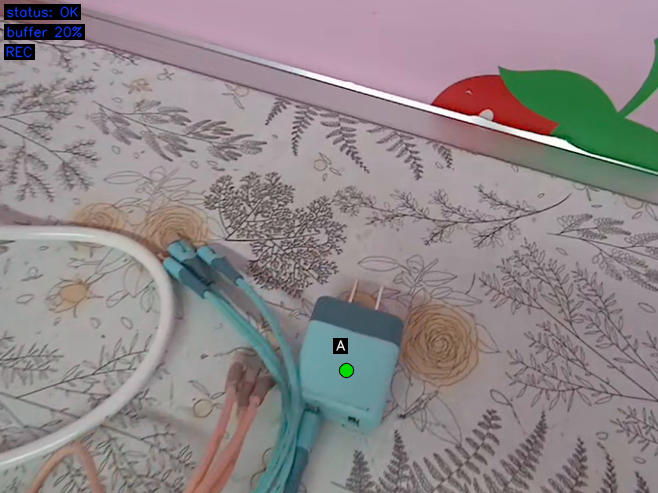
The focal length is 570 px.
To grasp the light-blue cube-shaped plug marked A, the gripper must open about 4.1 cm.
